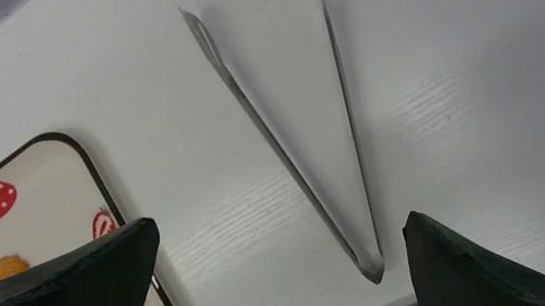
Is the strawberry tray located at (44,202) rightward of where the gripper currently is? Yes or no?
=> No
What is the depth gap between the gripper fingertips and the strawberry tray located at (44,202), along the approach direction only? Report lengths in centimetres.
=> 16.4
